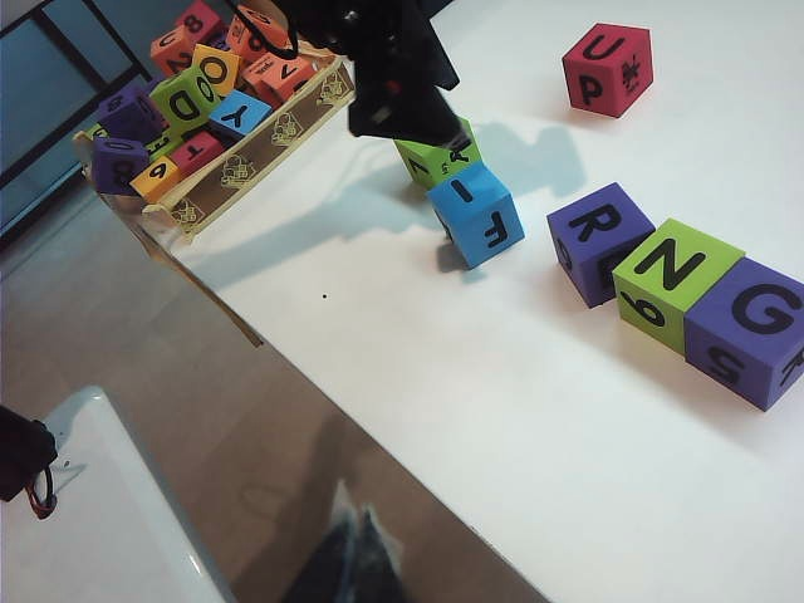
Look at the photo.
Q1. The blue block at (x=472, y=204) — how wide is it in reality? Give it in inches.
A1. 2.0 in

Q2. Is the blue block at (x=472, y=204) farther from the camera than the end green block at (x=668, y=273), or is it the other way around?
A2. the blue block

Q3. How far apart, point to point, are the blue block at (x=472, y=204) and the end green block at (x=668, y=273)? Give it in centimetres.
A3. 14.8 cm

